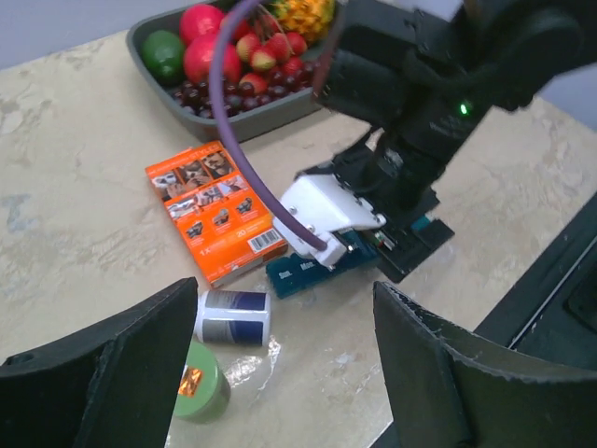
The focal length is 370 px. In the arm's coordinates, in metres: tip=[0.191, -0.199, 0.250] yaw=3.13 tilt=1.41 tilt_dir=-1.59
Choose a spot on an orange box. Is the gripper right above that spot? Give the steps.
Orange box: at (222, 221)
Going straight down, the gripper lands at: (277, 385)
Gap right in the image: about -0.068 m
Gap up in the image: about 0.166 m
Image right, in the arm's axes = (cos(yaw), sin(yaw)) = (cos(3.13), sin(3.13)) = (-1.000, 0.012)
Image up, in the arm's axes = (-sin(yaw), cos(yaw)) = (-0.012, -1.000)
Move = gap right * image right + gap up * image up = -0.068 * (-1.000, 0.012) + 0.166 * (-0.012, -1.000) = (0.066, -0.167) m
Goal = tip + move = (0.191, -0.199) + (0.066, -0.167) = (0.257, -0.366) m
Length of the move = sqrt(0.066^2 + (-0.167)^2) = 0.180 m
Lined up (within 0.02 m)? 0.180 >= 0.02, so no
